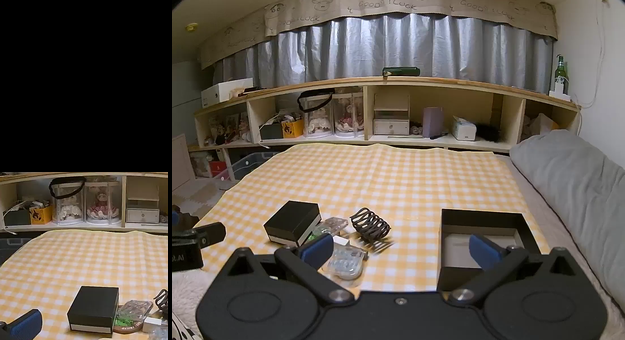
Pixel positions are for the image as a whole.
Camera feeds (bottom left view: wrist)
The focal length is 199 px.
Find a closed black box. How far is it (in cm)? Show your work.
Location: (93, 310)
Endpoints: (70, 306), (116, 311)
Size in pixels = √((116 - 70)² + (311 - 306)²) = 46 px
Real size ≈ 10.1 cm
Depth = focal length · real size / size in pixels = 199 · 10.1 / 46 = 43.7 cm
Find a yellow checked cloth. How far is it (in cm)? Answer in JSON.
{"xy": [108, 262], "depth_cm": 70.0}
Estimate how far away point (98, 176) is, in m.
0.930
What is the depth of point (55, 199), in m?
0.967
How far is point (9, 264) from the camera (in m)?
0.655
